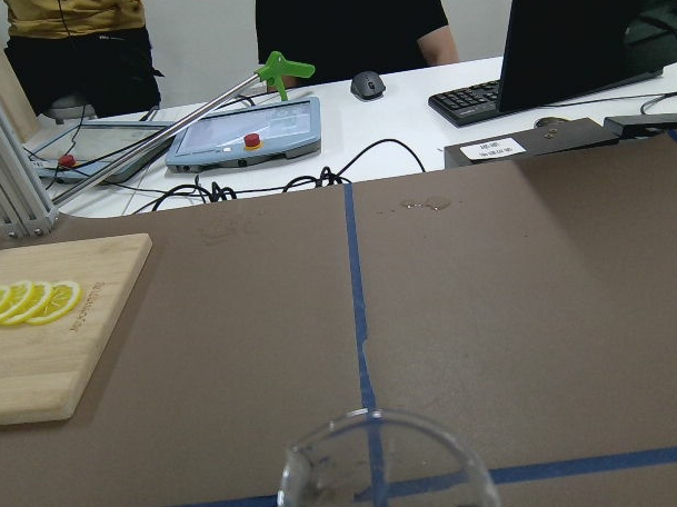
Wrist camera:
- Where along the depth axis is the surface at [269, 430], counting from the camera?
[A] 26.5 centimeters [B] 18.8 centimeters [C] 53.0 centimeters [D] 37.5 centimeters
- D
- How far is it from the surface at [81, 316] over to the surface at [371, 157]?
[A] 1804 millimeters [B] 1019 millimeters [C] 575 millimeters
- C
